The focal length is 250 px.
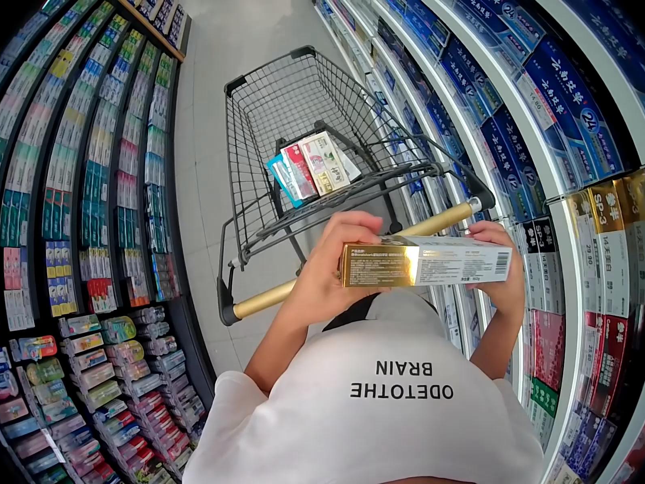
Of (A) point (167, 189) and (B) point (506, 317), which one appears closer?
(B) point (506, 317)

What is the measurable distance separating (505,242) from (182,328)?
5.394 feet

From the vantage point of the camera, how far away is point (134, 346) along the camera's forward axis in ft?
3.08

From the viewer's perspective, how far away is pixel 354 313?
397 mm

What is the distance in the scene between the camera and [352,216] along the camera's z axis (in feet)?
0.81

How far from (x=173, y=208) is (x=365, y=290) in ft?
5.55

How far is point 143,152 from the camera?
1265 mm

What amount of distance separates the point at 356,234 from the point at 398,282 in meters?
0.06

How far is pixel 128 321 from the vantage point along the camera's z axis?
99.1cm

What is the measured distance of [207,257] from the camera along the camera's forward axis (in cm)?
147.4

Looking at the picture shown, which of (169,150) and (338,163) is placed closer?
(338,163)

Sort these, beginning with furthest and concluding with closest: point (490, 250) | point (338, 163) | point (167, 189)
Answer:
1. point (167, 189)
2. point (338, 163)
3. point (490, 250)

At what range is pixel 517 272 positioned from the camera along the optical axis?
233 mm

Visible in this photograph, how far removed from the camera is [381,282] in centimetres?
22.3

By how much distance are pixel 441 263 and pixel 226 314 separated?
342mm

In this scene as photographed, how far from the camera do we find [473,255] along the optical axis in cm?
22.3

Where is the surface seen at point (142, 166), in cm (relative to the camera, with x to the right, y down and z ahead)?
(-117.9, -50.7, 124.6)

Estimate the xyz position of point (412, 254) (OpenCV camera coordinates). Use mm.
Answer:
(84, 11, 220)

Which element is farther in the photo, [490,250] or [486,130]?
[486,130]

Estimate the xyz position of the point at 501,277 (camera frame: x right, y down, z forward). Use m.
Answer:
(0.210, 0.039, 0.232)

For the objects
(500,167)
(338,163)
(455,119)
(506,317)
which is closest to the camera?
(506,317)

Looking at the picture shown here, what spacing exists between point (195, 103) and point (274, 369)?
213.0 cm

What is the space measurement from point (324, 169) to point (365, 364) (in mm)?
742
